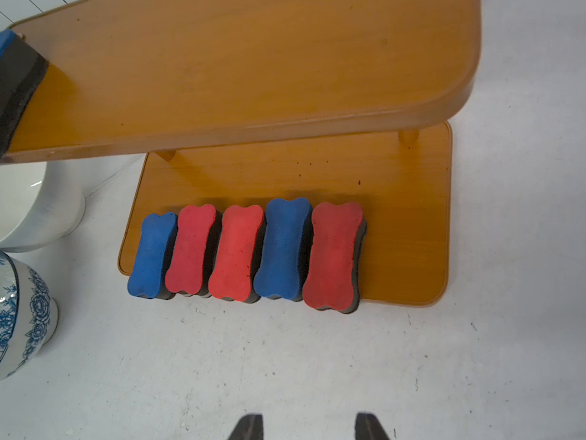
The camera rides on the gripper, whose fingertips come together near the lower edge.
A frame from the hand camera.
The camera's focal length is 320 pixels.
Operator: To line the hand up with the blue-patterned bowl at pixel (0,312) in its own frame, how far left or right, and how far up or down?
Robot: left 329 millimeters; down 119 millimeters
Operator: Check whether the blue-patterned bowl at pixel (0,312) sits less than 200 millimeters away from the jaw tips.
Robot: no
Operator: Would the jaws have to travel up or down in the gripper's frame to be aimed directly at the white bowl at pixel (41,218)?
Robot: down
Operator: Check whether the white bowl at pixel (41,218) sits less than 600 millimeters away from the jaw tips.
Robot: yes
